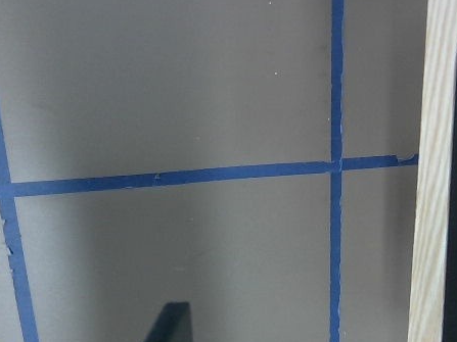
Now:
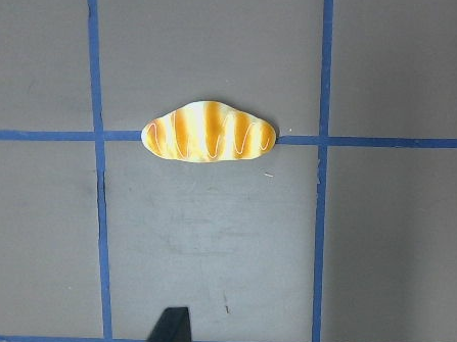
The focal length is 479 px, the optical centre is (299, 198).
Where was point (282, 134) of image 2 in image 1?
out of view
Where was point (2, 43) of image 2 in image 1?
out of view
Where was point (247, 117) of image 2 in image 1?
out of view
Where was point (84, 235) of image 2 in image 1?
out of view
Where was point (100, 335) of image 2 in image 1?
out of view
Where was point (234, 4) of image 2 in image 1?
out of view
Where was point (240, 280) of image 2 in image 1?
out of view
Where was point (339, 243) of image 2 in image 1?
[64, 334]
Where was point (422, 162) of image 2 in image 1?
[171, 206]
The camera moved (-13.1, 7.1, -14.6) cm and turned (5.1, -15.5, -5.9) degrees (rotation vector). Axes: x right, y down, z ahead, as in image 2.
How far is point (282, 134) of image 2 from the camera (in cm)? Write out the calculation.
Same point in image 1: out of view, so can't triangulate
Depth by eye ≈ 50.7 cm
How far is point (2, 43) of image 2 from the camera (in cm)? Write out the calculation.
Same point in image 1: out of view, so can't triangulate
Depth by eye ≈ 49.2 cm
